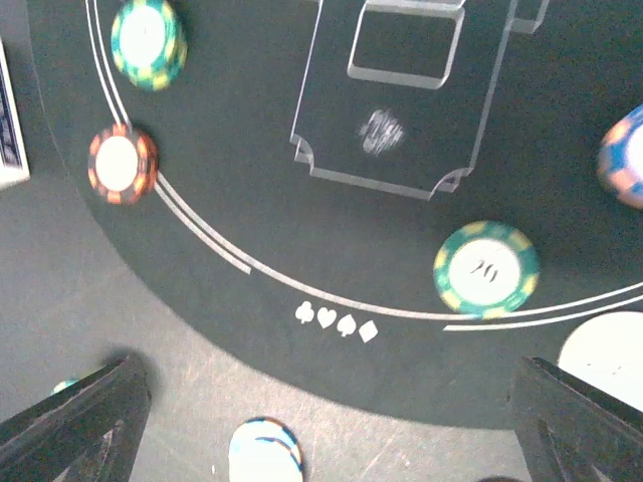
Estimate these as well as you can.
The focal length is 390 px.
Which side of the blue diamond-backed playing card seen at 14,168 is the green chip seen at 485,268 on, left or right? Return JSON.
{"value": "right"}

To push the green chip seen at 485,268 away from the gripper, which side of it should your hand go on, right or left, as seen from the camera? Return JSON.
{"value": "left"}

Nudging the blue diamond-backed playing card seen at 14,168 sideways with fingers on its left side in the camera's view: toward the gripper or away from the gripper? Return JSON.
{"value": "toward the gripper"}

